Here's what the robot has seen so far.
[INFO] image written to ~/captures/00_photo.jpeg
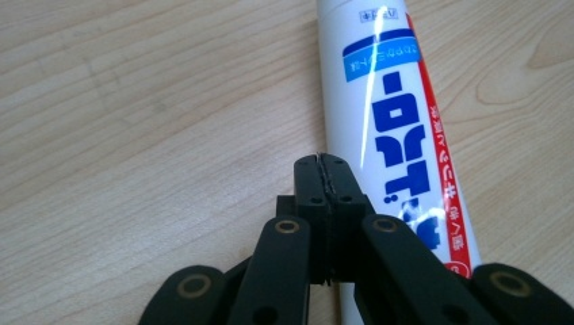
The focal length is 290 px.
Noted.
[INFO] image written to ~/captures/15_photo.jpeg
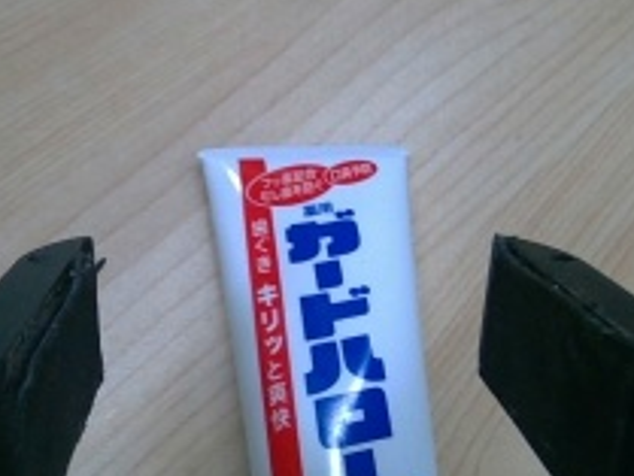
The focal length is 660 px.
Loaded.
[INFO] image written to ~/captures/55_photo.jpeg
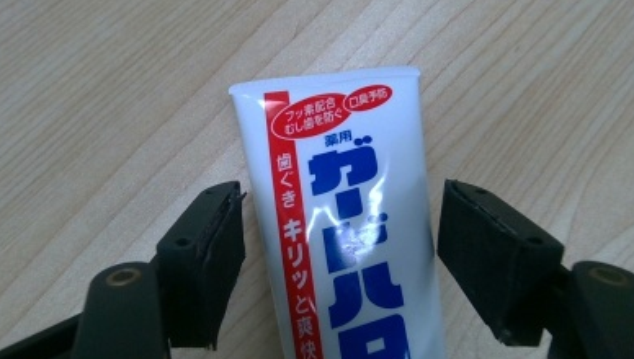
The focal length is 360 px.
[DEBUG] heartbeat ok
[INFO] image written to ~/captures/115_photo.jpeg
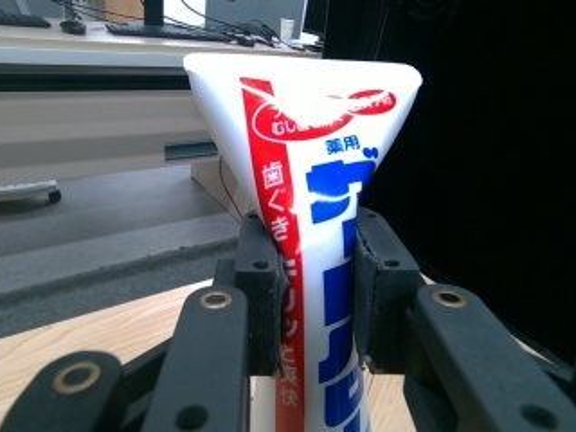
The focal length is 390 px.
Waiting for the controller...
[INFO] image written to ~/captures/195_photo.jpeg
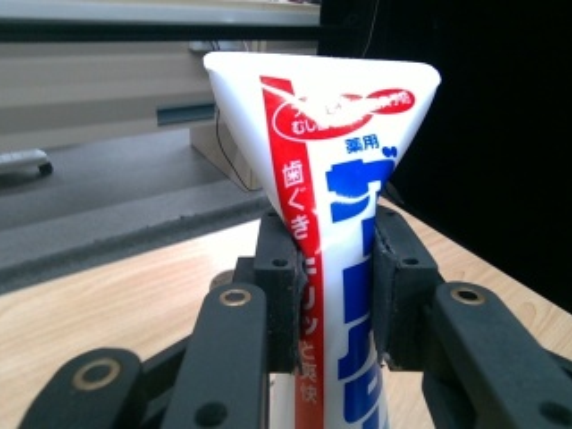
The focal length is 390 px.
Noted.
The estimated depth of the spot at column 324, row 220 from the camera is 3.5 inches.
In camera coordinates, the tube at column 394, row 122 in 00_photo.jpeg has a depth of 4.7 inches.
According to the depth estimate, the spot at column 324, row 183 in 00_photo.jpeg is 3.4 inches from the camera.
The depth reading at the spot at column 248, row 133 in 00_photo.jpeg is 5.3 inches.
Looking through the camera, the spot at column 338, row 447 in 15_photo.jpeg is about 5.8 inches away.
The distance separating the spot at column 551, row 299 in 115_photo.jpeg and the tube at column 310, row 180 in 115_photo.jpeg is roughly 33.0 inches.
